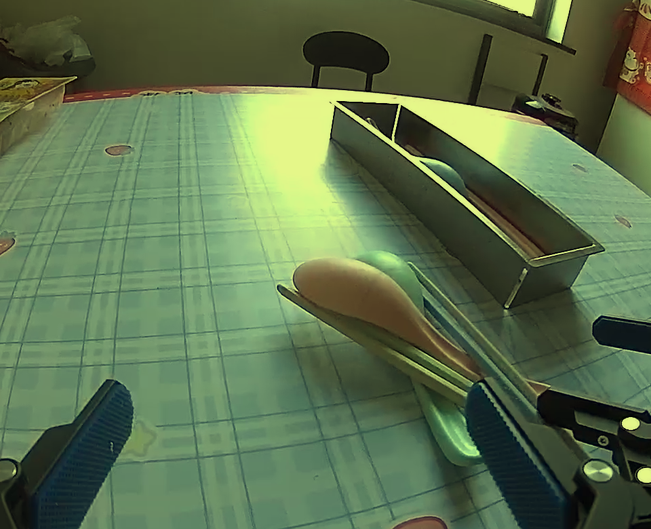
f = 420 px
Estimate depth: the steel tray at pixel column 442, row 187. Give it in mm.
around 278 mm
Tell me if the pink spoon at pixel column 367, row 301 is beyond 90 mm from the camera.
yes
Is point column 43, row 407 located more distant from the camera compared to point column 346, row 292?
no
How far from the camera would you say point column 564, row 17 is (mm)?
around 1388 mm
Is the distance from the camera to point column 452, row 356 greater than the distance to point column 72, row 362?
yes
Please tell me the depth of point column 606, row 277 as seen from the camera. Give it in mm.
around 303 mm
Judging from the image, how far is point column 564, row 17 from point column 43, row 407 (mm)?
around 2079 mm
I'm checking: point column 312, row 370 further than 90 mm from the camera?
yes
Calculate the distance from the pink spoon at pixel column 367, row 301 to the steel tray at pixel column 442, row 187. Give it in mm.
around 125 mm
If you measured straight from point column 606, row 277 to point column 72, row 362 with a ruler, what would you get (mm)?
around 389 mm
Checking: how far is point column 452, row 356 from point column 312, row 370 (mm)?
around 69 mm
